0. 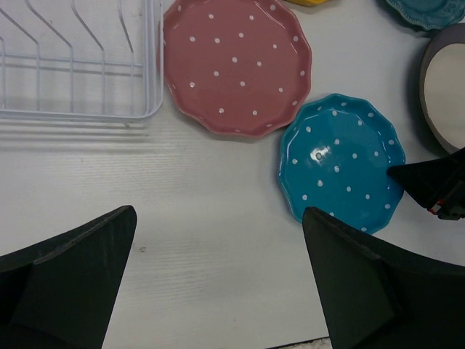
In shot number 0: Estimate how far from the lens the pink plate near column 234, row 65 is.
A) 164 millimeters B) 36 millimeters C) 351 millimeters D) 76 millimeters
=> C
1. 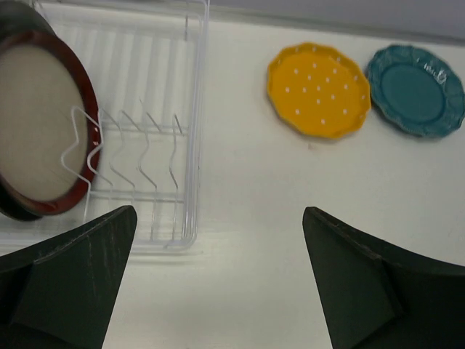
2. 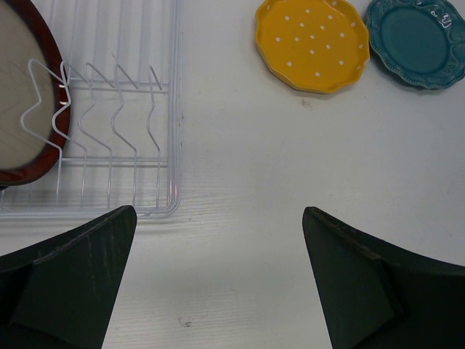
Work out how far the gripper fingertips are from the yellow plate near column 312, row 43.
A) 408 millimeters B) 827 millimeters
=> A
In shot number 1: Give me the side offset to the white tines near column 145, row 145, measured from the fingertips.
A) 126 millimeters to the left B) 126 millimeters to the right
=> A
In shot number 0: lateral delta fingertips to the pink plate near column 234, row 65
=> 10 millimeters to the right
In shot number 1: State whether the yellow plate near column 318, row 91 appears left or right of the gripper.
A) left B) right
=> B
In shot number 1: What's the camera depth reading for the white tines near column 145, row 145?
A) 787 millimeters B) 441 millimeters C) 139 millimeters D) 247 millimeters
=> B
